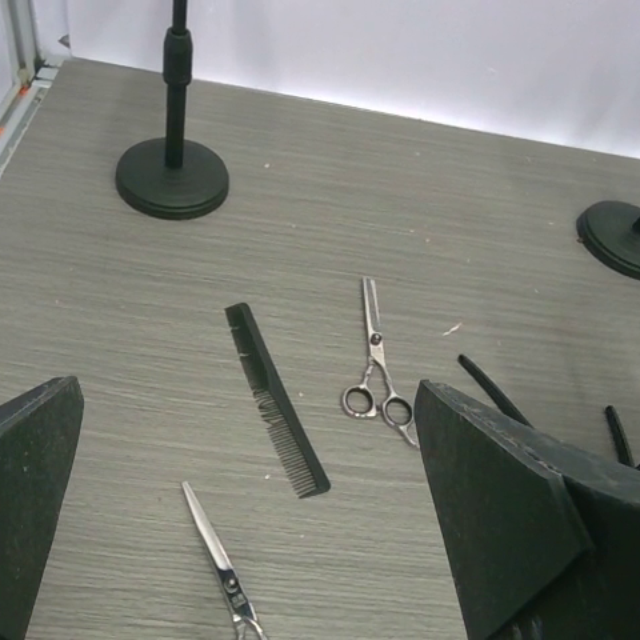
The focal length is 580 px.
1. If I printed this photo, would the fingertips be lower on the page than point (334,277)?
Yes.
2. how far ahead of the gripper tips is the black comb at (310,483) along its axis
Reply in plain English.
The axial distance from the jaws to the black comb at (310,483) is 8.8 centimeters.
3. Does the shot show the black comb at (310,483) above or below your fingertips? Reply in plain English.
In the shot, the black comb at (310,483) is below the fingertips.
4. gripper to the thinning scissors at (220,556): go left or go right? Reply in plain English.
Relative to the gripper, the thinning scissors at (220,556) is on the left.
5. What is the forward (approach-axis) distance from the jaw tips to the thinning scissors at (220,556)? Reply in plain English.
To be level with the thinning scissors at (220,556), the gripper must still advance 3.6 centimeters.
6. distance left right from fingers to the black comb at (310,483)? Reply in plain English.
The horizontal offset in the image from the tool tip to the black comb at (310,483) is 4.0 centimeters right.
